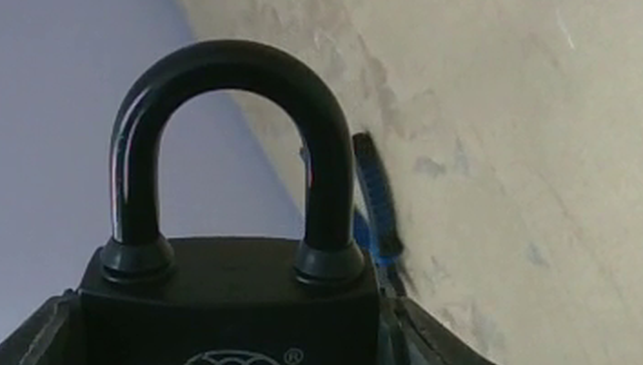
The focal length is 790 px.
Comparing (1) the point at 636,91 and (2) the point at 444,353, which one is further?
(1) the point at 636,91

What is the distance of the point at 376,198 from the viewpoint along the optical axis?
590mm

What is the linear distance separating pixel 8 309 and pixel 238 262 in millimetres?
669

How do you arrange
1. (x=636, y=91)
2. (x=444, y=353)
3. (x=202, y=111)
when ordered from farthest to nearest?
(x=202, y=111) → (x=636, y=91) → (x=444, y=353)

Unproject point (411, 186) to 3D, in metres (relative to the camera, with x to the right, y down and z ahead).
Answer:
(0.061, 0.002, 0.560)

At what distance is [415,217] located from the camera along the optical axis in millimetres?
579

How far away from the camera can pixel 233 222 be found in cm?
81.1

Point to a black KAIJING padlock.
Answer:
(227, 338)

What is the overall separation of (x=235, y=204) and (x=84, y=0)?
287 millimetres

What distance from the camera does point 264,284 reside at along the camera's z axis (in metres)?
0.14

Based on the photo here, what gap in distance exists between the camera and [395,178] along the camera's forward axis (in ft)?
1.90

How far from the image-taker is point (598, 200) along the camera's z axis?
395 millimetres

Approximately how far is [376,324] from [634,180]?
26.4cm

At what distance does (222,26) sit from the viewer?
0.75 meters

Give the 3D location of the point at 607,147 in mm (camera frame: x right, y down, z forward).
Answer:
(129, -16, 373)

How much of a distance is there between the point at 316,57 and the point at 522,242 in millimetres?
217

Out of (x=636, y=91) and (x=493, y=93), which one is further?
(x=493, y=93)

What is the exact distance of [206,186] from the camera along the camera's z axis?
81.7 cm
